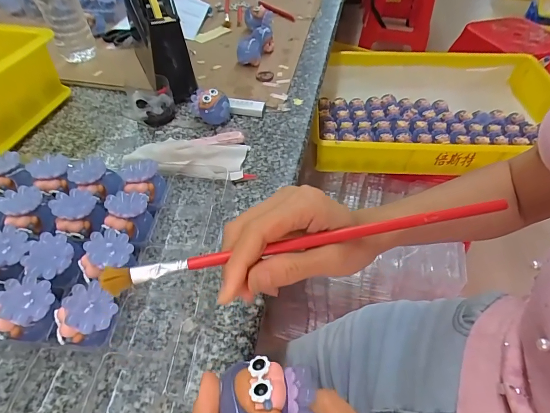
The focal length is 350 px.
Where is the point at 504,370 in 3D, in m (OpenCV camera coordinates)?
(0.182, 0.130, 0.277)

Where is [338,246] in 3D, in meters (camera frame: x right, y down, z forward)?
(0.041, 0.026, 0.224)

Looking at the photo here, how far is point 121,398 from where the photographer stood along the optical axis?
25.7cm

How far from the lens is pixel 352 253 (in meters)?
0.233

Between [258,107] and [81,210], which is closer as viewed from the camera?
[81,210]

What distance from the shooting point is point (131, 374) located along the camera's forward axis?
0.878ft

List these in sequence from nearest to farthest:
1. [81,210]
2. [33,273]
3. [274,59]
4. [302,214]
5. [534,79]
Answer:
[302,214], [33,273], [81,210], [274,59], [534,79]

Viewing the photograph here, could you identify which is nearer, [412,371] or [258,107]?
[412,371]

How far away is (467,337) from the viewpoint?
1.074ft

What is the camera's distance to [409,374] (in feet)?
1.172

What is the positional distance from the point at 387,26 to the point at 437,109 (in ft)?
4.992

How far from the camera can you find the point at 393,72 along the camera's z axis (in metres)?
1.013

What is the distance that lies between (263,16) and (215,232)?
0.484 metres

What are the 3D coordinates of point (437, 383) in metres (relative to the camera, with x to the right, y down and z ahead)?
(0.150, 0.163, 0.321)

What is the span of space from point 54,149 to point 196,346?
329mm

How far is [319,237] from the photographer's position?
8.73 inches

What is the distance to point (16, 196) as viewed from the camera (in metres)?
0.329

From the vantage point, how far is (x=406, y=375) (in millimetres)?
359

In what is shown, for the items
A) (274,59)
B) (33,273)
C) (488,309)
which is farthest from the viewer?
(274,59)

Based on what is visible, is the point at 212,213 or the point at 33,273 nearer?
the point at 33,273

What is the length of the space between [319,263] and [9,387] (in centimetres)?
25.1

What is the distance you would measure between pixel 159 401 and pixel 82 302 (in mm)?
92

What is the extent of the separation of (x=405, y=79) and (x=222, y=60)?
680 mm
